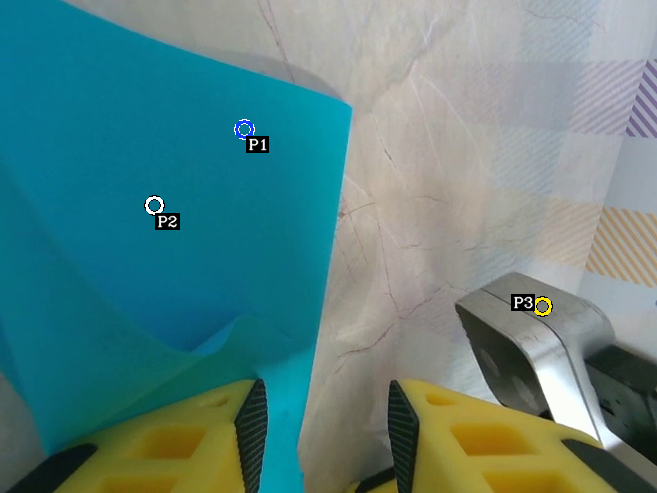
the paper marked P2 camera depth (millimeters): 65
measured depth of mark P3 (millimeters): 108
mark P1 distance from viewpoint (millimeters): 73
